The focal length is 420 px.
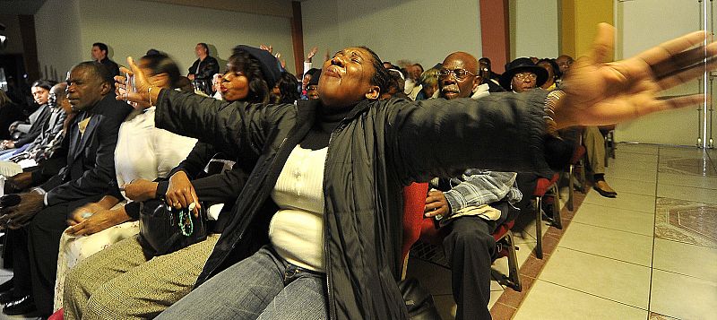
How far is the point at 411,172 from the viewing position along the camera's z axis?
102 cm

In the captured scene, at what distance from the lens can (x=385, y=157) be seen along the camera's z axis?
1058 millimetres

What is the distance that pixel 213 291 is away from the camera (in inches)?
44.4

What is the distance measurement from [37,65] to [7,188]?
7450 mm

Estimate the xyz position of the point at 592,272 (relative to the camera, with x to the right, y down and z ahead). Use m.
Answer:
(1.32, 0.63, 2.37)

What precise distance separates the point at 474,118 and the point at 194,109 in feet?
3.11

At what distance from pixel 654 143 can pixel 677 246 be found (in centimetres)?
429

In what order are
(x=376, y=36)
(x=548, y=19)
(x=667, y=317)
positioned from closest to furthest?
(x=667, y=317), (x=548, y=19), (x=376, y=36)

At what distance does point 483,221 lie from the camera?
1861 millimetres

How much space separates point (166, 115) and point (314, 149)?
1.82 ft

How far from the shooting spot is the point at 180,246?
5.08 feet

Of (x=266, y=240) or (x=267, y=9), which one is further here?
(x=267, y=9)

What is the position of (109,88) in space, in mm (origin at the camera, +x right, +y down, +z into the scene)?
(-1383, -399, 2342)

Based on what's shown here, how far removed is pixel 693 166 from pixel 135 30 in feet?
26.8

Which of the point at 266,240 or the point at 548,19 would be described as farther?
the point at 548,19

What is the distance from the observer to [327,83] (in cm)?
125

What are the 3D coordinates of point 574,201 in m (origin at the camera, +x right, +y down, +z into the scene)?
(1.90, 0.36, 3.71)

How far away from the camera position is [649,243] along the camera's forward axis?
2.72m

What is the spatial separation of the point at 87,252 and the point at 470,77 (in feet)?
6.94

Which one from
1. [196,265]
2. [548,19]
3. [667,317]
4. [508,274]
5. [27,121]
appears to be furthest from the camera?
[548,19]

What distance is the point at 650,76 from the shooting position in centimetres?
69

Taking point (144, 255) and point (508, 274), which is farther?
point (508, 274)

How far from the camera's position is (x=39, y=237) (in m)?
2.15
